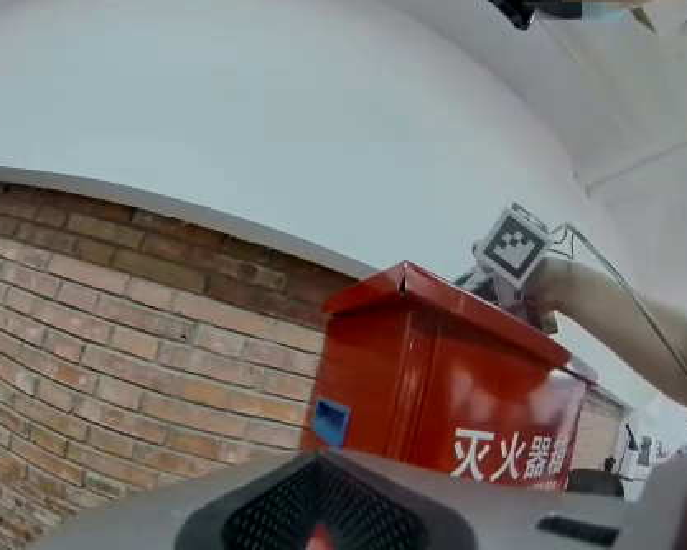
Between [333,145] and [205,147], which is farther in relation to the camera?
[333,145]

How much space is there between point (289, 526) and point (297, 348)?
500 millimetres

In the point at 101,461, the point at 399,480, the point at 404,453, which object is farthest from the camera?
the point at 101,461

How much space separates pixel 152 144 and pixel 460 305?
0.609 metres

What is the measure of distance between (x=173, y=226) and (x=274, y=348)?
377 mm

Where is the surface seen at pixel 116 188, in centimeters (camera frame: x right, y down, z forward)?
(-44.4, -19.8, 38.5)

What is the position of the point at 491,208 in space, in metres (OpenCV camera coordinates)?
(0.491, -0.235, 0.788)

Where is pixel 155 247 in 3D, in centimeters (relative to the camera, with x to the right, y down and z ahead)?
(-42.3, -7.9, 48.5)

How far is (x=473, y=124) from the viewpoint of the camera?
0.912m

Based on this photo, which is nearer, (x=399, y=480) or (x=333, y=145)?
(x=399, y=480)

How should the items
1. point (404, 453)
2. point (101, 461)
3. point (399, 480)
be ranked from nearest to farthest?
point (399, 480) → point (404, 453) → point (101, 461)

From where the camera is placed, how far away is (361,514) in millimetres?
63

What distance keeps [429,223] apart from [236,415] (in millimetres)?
653

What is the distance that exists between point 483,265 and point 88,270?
758 mm

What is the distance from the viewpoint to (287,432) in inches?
18.77

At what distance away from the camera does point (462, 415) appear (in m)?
0.155

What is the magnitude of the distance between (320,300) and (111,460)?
62.3 centimetres

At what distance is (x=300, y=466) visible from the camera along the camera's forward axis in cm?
8.0

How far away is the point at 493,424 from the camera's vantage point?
0.163m

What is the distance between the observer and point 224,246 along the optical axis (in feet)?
1.811

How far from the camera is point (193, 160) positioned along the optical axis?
1.450 feet

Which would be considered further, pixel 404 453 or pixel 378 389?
pixel 378 389

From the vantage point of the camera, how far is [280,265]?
0.593m
